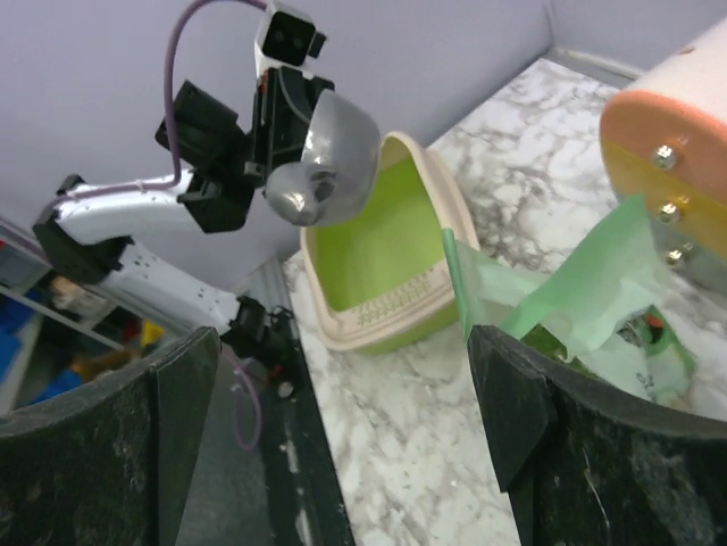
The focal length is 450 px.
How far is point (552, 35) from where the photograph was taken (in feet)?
2.97

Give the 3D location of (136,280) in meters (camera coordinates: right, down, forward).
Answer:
(-0.326, 0.008, 0.634)

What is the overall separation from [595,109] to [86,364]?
2672 millimetres

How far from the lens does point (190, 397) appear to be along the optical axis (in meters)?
0.12

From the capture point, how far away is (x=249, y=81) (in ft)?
2.66

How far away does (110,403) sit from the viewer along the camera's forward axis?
0.273ft

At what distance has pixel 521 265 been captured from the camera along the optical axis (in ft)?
2.16

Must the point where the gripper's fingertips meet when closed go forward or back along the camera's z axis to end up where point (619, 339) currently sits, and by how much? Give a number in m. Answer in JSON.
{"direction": "forward", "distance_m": 0.172}

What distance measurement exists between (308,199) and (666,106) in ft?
1.04

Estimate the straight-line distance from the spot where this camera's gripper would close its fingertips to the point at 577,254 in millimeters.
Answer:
233

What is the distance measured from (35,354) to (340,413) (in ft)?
8.93

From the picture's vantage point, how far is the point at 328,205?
0.24 meters

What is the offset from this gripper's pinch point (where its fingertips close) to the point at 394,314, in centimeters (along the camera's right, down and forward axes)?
(4.7, 3.6, 47.1)

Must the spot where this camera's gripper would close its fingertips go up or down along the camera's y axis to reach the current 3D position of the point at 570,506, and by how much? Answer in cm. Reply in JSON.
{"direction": "down", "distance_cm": 2.4}

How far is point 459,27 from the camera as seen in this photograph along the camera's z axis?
0.85 meters

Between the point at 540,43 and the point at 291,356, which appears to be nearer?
the point at 291,356

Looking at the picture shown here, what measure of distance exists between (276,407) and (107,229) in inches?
15.86

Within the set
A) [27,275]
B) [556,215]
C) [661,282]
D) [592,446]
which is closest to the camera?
[592,446]

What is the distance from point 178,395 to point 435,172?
0.65 metres

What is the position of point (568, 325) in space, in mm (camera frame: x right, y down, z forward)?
(142, 35, 311)

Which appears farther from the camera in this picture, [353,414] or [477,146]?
[477,146]

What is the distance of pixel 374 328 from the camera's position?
2.065ft

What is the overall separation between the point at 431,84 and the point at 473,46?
0.11 meters

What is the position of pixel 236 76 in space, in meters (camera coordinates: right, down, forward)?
(-0.232, -0.356, 0.800)

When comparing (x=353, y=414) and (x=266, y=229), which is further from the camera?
(x=266, y=229)

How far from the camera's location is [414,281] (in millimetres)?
640

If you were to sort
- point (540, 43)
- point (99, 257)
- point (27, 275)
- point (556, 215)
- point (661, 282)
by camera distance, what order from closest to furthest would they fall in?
point (661, 282), point (99, 257), point (556, 215), point (540, 43), point (27, 275)
